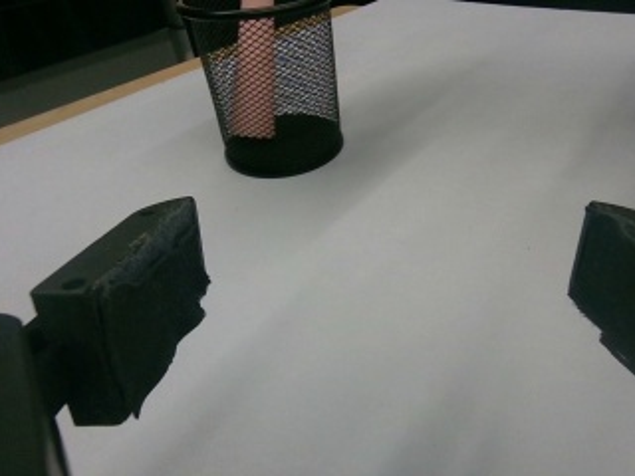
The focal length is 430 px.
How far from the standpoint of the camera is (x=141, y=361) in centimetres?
7.8

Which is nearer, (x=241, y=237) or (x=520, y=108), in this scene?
(x=241, y=237)

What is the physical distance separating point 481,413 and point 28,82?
5.861ft

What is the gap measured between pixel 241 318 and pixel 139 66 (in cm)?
180.3

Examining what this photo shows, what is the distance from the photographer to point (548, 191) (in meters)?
0.238

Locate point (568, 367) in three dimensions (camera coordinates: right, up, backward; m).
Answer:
(0.095, -0.049, -0.154)

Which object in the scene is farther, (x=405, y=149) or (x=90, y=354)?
(x=405, y=149)

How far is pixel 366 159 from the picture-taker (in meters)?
0.288

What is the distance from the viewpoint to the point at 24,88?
59.10 inches

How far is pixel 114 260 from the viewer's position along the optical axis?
0.075m

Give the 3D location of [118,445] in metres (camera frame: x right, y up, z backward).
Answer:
(-0.070, -0.073, -0.157)

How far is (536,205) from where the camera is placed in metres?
0.229

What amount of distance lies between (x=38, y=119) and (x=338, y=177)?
1.134 ft

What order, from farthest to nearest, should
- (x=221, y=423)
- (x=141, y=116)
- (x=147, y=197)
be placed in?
(x=141, y=116) → (x=147, y=197) → (x=221, y=423)

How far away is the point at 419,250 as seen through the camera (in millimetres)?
213

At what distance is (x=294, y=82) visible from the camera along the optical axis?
247mm

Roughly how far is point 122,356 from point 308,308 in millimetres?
125

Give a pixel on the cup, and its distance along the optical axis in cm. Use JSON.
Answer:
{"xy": [278, 102], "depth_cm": 25.1}
